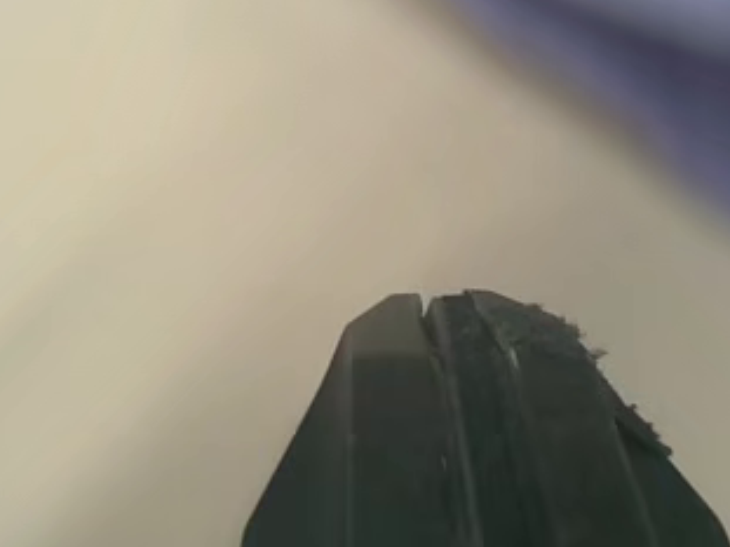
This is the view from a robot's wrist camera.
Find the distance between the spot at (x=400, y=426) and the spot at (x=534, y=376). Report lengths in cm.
1.1 cm

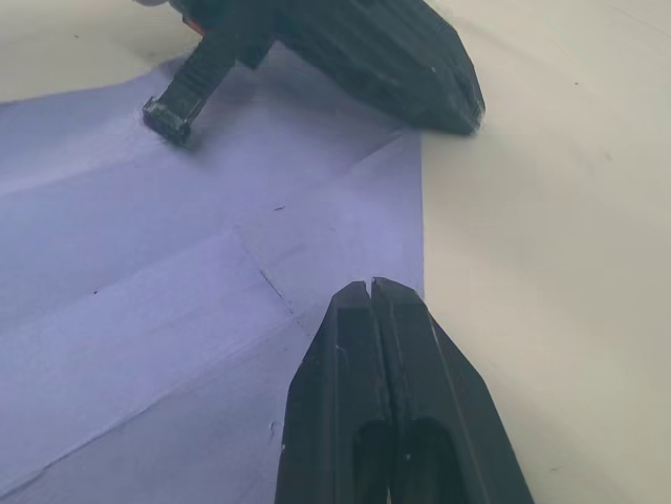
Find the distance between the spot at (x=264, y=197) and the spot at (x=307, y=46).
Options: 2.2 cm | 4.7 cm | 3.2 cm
4.7 cm

